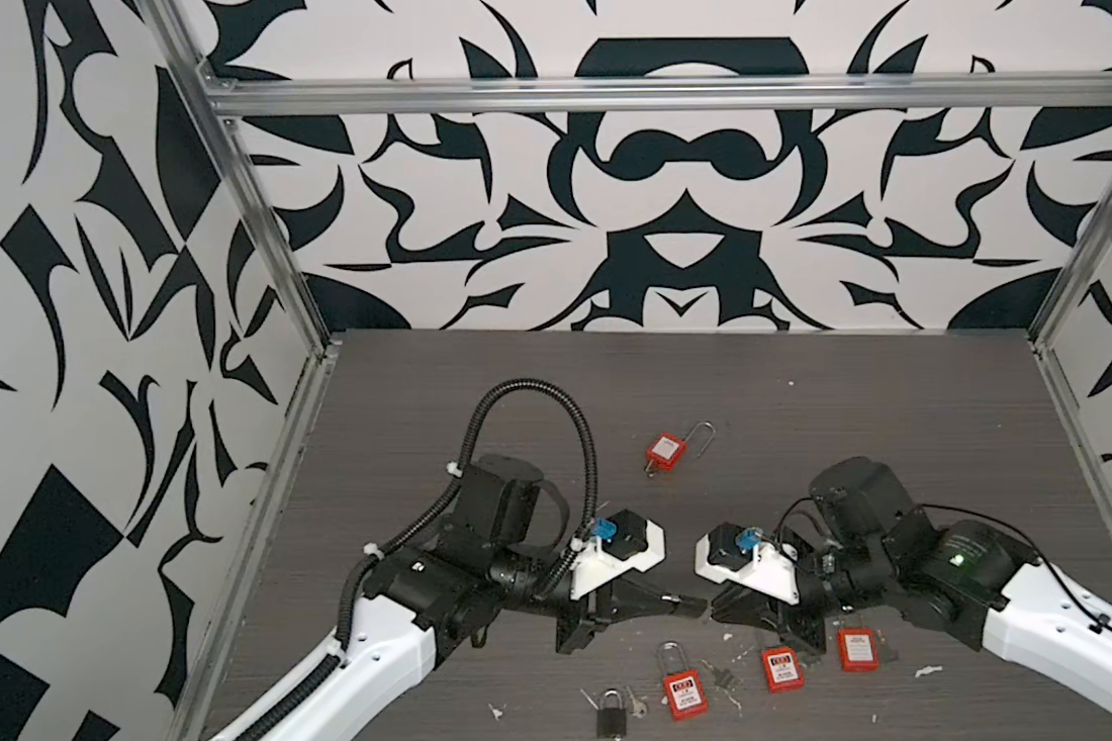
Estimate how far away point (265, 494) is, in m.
1.113
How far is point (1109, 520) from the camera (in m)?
1.075
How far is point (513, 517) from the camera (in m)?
0.632
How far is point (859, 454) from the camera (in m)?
0.630
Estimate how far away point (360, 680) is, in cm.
50.0
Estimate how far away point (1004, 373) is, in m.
1.211
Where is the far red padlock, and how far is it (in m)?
(667, 449), 1.081 m
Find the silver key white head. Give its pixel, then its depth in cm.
(723, 678), 88.4 cm
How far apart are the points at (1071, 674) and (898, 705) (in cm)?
39.8
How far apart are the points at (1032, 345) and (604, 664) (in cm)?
88.1
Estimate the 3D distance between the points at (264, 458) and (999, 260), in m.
1.174
